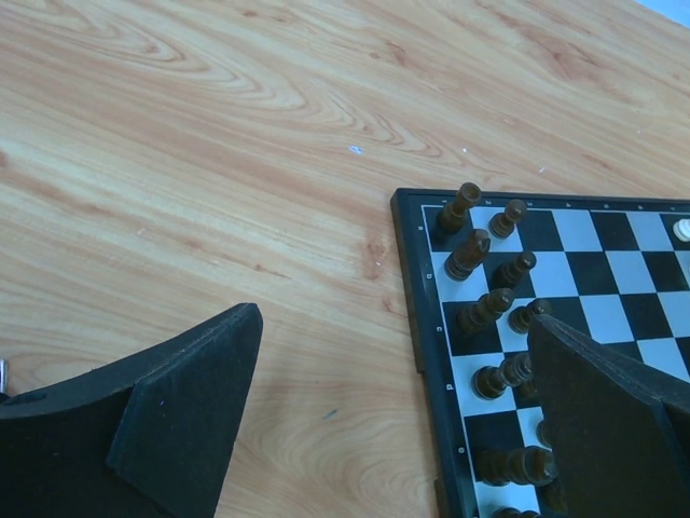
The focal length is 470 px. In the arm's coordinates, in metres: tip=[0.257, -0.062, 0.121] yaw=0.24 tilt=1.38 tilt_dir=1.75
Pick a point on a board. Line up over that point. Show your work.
Board: pixel (613, 283)
Going straight down, the gripper lands at: (333, 396)
Offset right in the image ~ 0.176 m
Offset up in the image ~ 0.083 m
Image right, in the arm's axes = (cos(yaw), sin(yaw)) = (cos(0.24), sin(0.24)) = (0.971, 0.238)
Image up, in the arm's axes = (-sin(yaw), cos(yaw)) = (-0.238, 0.971)
Move = offset right * image right + offset up * image up = 0.176 * (0.971, 0.238) + 0.083 * (-0.238, 0.971) = (0.151, 0.122) m
New position = tip + move = (0.257, -0.062) + (0.151, 0.122) = (0.408, 0.060) m
Distance to move = sqrt(0.151**2 + 0.122**2) = 0.194 m
Already lined up (within 0.02 m)? 0.194 >= 0.02, so no
